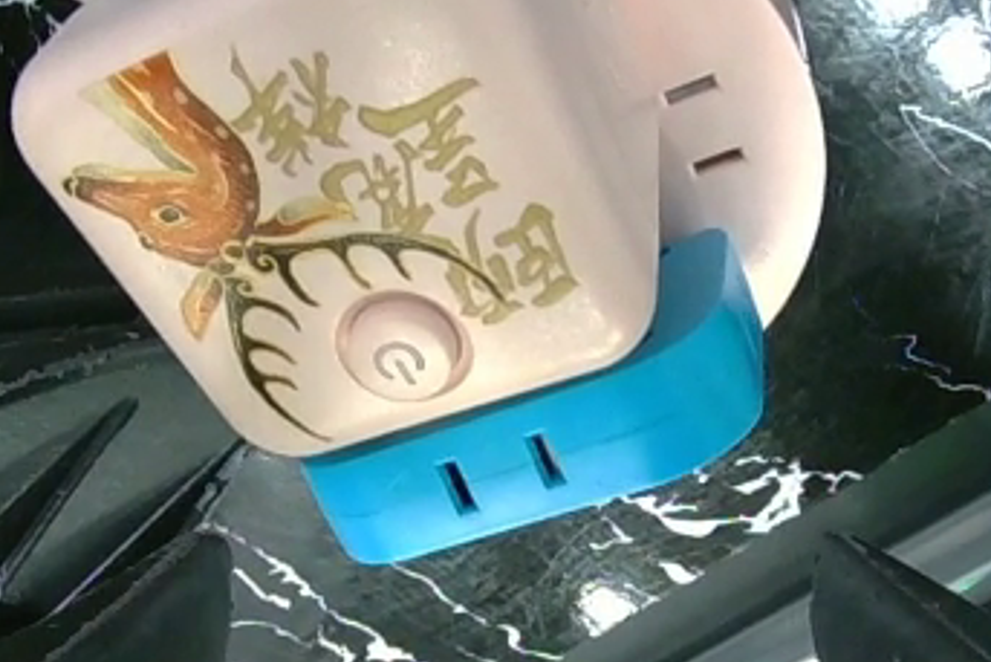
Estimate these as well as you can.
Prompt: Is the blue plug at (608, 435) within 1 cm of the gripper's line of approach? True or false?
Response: false

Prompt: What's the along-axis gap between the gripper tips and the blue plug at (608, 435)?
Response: 0.3 in

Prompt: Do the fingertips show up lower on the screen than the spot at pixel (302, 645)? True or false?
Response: false

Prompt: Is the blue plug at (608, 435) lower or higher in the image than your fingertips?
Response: higher

